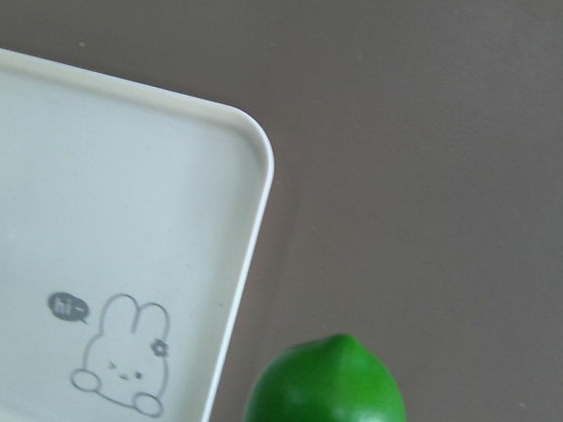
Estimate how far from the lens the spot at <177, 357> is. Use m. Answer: 0.257 m
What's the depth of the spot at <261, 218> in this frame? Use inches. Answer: 10.1 in
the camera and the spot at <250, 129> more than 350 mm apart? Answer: No
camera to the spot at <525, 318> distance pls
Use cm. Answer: 23.2 cm
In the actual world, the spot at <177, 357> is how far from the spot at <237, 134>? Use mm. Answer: 135 mm
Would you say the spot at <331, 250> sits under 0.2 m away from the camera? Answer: No
